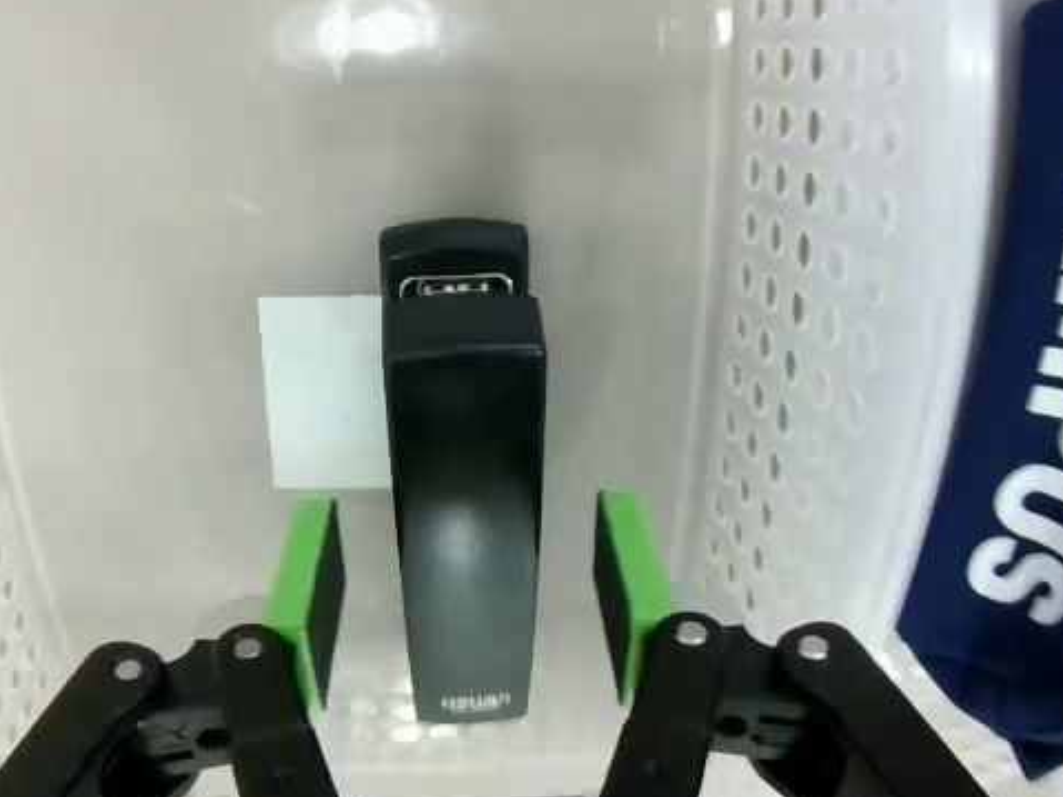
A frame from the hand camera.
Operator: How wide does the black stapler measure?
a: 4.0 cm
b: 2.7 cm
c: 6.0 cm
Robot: b
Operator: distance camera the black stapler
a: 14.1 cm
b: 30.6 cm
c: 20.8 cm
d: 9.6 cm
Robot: a
